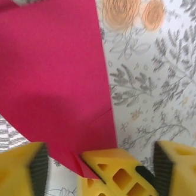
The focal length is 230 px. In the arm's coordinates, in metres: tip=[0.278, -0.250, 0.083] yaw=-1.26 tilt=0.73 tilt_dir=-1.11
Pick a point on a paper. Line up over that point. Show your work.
Paper: at (41, 66)
Going straight down, the gripper lands at: (28, 96)
Error right in the picture ≈ 0.010 m
Error up in the picture ≈ 0.016 m
Picture right, in the arm's axes = (cos(yaw), sin(yaw)) = (cos(-1.26), sin(-1.26)) = (0.306, -0.952)
Picture up, in the arm's axes = (-sin(yaw), cos(yaw)) = (0.952, 0.306)
Move = error right × picture right + error up × picture up = 0.010 × (0.306, -0.952) + 0.016 × (0.952, 0.306) = (0.018, -0.005) m
Target = tip + move = (0.278, -0.250) + (0.018, -0.005) = (0.296, -0.255) m
Distance to move = √(0.018² + (-0.005)²) = 0.019 m
Lined up before the move (within 0.02 m)? 0.019 < 0.02, so yes
